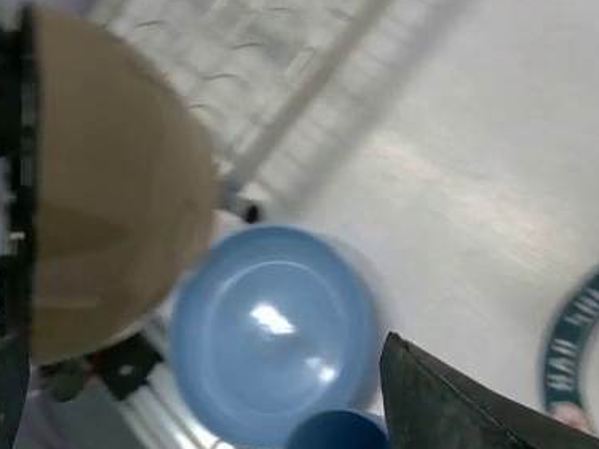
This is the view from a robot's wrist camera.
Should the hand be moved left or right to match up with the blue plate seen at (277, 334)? right
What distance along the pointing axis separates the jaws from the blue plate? about 24.0cm
